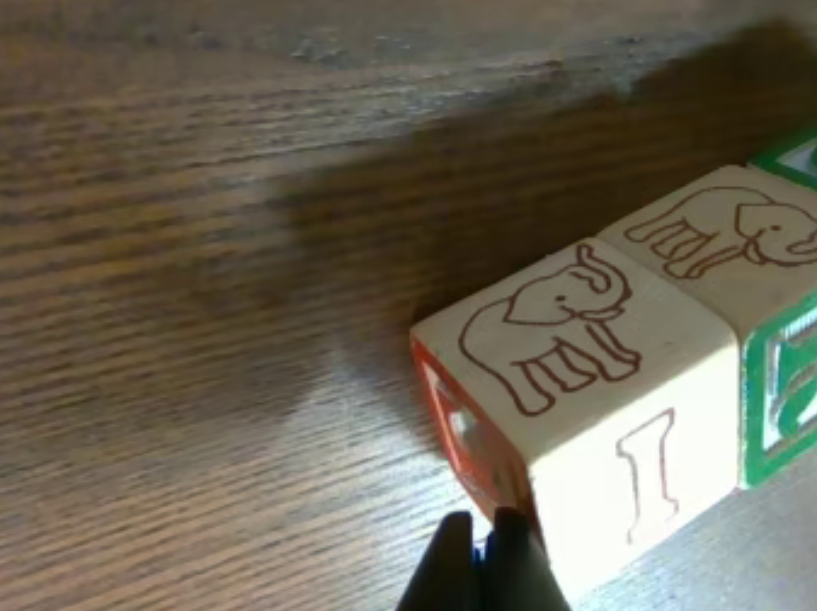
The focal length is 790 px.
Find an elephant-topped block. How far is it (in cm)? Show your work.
Pixel: (575, 362)
Endpoints: (527, 269), (661, 538)
Size in pixels = √((661 − 527)² + (538 − 269)²) = 301 px
Real size ≈ 3.9 cm
Depth = focal length × real size / size in pixels = 790 × 3.9 / 301 = 10.2 cm
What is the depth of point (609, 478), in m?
0.091
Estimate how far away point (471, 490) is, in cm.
11.0
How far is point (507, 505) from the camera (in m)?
0.096
